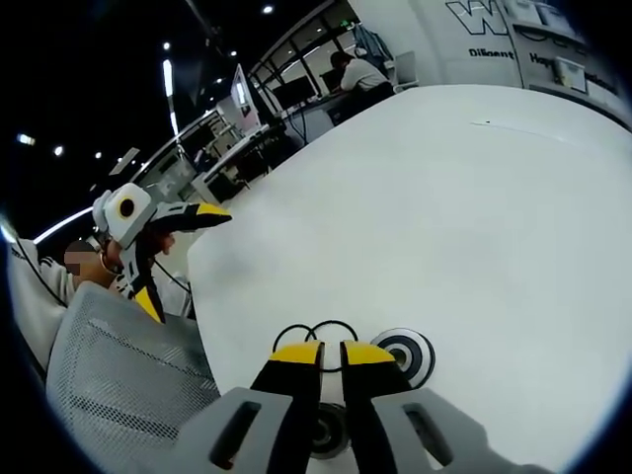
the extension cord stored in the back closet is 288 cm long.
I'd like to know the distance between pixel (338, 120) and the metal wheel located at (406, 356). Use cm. 218.5
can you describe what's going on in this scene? a gripper with yellow tips is over a big white table, near some thin black rings and round ringed discs. another similar gripper is being held up on the left. behind the table there's an office area with desks, monitors and someone leaning over a desk.
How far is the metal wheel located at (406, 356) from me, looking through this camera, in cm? 10.0
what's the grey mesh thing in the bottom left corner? it looks like the back of a mesh chair.
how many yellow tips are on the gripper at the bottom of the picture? there are two yellow tips on it.
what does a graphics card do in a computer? it handles the work of rendering images and video for the display.
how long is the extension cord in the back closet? 288 cm
